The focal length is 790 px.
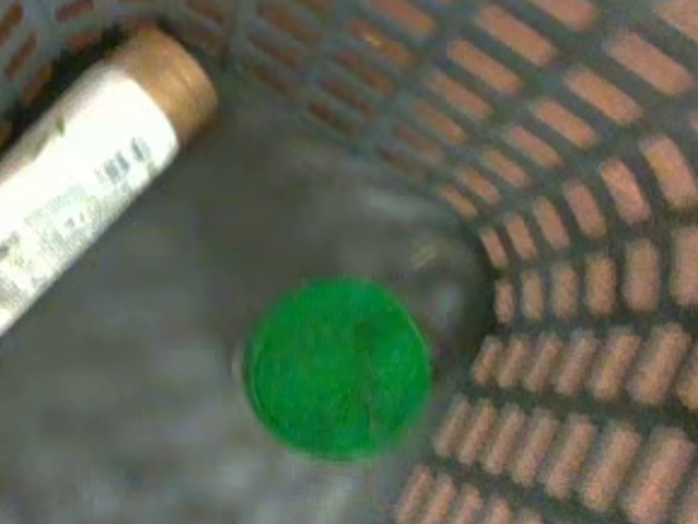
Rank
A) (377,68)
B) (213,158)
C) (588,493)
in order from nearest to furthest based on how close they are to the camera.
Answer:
1. (588,493)
2. (377,68)
3. (213,158)

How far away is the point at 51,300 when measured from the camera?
0.341m

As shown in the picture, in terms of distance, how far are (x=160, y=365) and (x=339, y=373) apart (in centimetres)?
8.2

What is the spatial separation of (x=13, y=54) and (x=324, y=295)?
0.546ft

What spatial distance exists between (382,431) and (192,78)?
0.179m

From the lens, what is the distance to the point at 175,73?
33.0 cm

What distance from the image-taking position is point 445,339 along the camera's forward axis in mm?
376

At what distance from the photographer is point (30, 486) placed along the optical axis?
0.329 metres

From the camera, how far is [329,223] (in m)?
0.373

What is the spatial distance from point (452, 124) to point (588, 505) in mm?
152

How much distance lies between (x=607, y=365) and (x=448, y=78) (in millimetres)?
115

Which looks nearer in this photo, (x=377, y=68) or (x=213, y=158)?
(x=377, y=68)

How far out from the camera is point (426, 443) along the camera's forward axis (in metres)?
0.358

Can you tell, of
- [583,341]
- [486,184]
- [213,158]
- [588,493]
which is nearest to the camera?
[588,493]

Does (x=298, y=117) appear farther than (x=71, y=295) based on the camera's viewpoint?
Yes

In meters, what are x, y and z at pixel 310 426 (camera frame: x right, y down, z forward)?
(-0.018, 0.076, 0.358)

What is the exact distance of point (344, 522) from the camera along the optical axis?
0.353 meters

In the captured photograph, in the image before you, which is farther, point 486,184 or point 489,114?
point 486,184

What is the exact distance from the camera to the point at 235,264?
36.1 cm

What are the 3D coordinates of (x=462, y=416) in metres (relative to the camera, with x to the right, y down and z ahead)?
(0.049, 0.068, 0.345)

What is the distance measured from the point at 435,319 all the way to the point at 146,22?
0.619 feet

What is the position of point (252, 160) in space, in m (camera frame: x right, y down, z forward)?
(-0.046, -0.047, 0.368)

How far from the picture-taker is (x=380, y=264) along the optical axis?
0.375 m
